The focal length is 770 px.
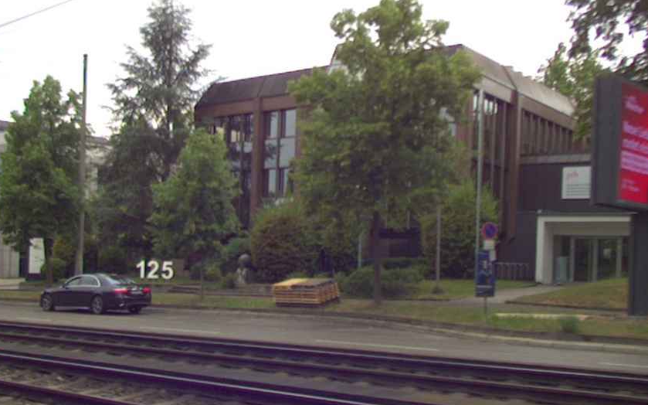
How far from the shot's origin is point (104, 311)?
2757 cm

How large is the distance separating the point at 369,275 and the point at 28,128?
17.2 metres

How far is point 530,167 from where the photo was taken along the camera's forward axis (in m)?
40.5

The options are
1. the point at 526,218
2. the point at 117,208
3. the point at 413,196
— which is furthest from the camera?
the point at 117,208

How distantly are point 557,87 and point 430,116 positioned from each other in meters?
37.4

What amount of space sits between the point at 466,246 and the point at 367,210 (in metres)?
8.13

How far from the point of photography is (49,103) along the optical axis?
35897 mm

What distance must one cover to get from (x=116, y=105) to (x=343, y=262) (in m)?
19.0

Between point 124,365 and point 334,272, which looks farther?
point 334,272

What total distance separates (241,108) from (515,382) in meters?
36.4

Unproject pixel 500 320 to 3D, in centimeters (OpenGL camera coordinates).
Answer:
(448, -295, -2018)

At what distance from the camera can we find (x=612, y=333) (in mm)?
17445

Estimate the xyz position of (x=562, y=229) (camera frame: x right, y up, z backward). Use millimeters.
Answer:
(11272, -1305, -37939)

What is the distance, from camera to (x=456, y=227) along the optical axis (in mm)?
32463

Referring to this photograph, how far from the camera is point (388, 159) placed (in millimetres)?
24854

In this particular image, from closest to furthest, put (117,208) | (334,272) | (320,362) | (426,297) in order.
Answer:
(320,362)
(426,297)
(334,272)
(117,208)

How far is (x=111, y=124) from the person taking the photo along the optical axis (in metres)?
44.4

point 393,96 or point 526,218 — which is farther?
point 526,218

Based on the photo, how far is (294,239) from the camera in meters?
34.6

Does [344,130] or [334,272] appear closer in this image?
[344,130]

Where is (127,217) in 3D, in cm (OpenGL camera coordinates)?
(-1202, -87, -4598)

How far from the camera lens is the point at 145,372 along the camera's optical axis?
10.2 metres

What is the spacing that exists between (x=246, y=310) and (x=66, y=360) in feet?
53.1
